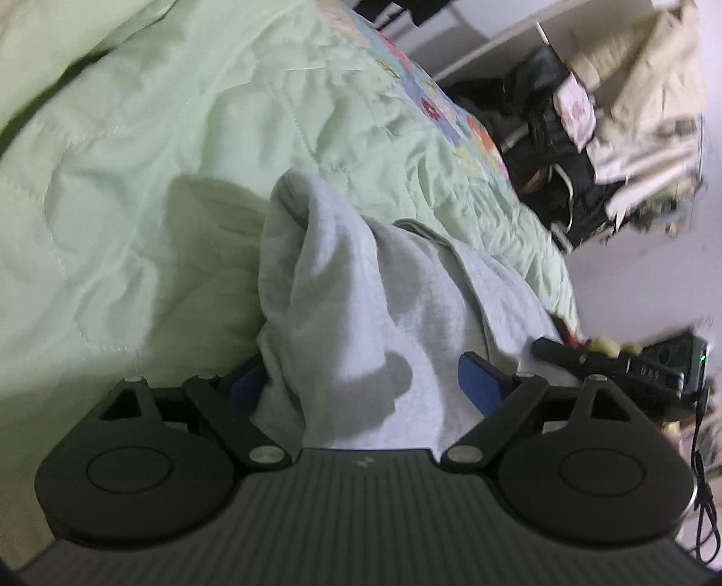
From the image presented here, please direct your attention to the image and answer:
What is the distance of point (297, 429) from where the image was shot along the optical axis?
108 millimetres

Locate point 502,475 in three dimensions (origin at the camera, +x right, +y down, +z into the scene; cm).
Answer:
(2.6, 3.7, 5.1)

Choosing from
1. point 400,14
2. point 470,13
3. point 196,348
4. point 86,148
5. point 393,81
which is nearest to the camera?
point 86,148

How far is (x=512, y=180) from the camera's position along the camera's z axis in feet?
4.230

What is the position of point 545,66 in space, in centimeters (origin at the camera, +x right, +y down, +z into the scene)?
(60.0, -68.8, 82.2)

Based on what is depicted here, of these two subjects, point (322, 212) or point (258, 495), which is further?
point (322, 212)

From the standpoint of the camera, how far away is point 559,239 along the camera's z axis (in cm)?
139.7

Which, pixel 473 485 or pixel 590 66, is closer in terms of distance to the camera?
pixel 473 485

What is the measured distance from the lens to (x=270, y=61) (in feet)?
0.624

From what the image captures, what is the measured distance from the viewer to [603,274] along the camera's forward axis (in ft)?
8.064

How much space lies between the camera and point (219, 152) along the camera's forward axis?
150mm

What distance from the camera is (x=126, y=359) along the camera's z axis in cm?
9.3

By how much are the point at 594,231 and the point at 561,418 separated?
1668 millimetres

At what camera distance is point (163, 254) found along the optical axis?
0.382ft

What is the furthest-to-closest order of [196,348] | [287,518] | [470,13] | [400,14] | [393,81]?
[470,13] → [400,14] → [393,81] → [196,348] → [287,518]

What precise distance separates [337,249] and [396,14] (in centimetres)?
96.6

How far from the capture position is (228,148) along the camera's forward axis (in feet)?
0.505

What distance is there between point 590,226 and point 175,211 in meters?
1.659

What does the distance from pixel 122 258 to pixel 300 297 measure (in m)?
0.067

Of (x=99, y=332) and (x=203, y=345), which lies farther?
(x=203, y=345)

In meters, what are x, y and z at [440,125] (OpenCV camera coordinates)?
(0.128, -0.248, 0.507)

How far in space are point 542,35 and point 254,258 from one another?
1.194 m

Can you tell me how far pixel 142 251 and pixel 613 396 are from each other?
162mm
